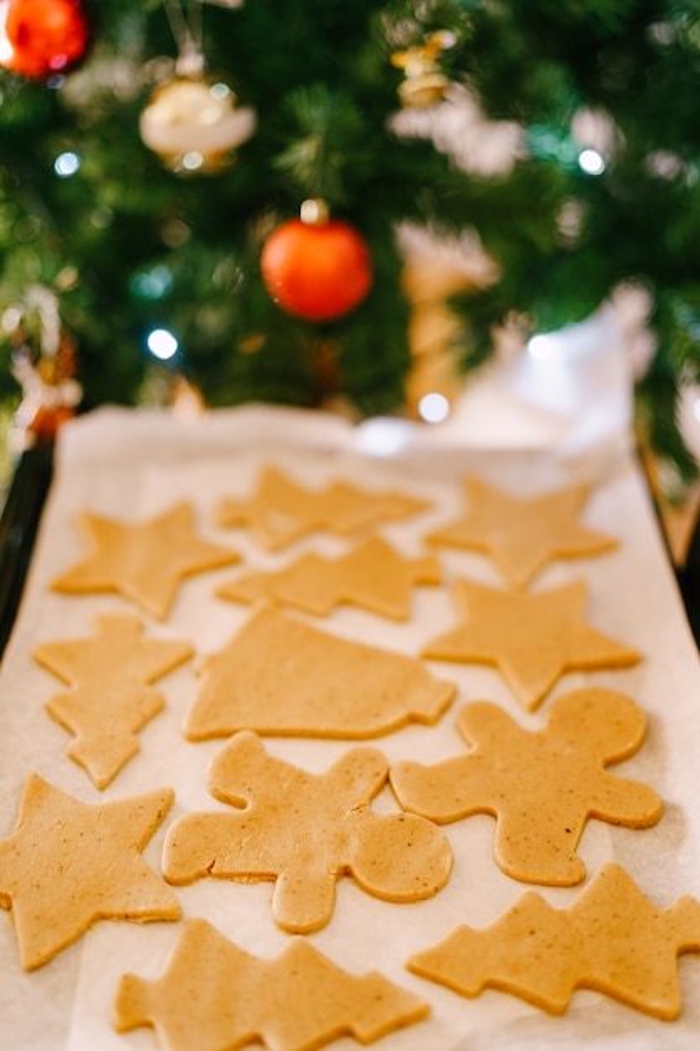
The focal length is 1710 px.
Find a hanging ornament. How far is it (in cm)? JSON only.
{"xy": [316, 266], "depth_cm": 96.4}
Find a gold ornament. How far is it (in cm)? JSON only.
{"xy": [195, 125], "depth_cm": 92.2}
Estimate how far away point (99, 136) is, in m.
1.006
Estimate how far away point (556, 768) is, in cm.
84.5
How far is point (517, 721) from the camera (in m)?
0.882
